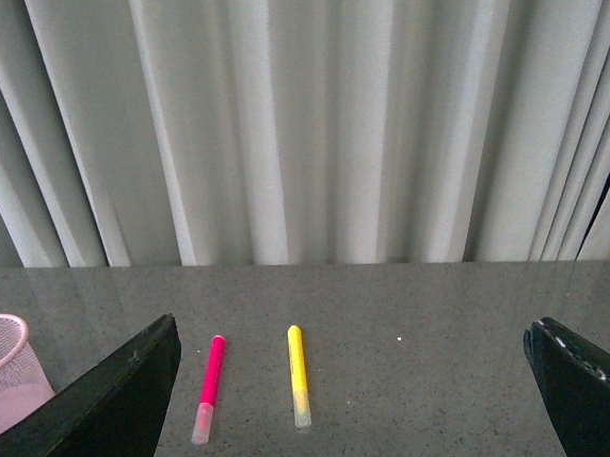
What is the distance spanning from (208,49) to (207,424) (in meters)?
0.45

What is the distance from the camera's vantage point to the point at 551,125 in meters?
0.53

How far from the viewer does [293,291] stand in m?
0.60

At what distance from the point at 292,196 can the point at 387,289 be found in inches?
7.53

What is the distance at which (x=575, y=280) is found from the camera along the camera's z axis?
0.60m

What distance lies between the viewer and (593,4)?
0.45 meters

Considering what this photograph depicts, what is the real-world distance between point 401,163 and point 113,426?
0.60 meters

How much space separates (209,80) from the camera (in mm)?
577

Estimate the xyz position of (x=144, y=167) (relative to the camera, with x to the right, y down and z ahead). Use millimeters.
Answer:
(-242, -92, 644)

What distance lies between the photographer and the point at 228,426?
40.6 centimetres

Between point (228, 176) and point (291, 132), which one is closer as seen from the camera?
point (291, 132)

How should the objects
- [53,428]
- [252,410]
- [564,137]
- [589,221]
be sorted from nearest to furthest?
[53,428] < [252,410] < [564,137] < [589,221]

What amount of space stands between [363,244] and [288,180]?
156 millimetres

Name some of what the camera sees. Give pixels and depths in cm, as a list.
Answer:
- pink pen [208,384]: 44.1 cm

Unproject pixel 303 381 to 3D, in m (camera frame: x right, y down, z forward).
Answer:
(-0.002, 0.161, 0.443)

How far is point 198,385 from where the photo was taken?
453 mm

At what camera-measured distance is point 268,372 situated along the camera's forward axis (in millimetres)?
466

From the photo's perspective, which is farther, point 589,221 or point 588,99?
point 589,221
